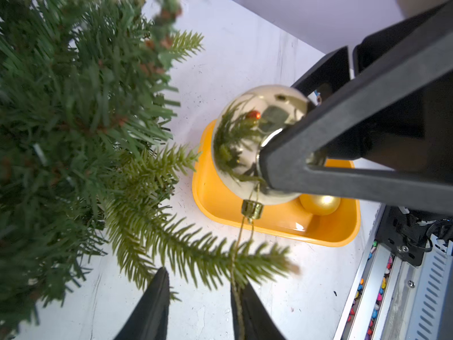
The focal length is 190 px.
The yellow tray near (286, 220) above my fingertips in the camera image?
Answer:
Yes.
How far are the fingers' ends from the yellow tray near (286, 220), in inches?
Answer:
11.0 in away.
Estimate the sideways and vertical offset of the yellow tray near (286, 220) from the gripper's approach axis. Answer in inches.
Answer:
Shift 5.7 in to the right and 5.4 in down.
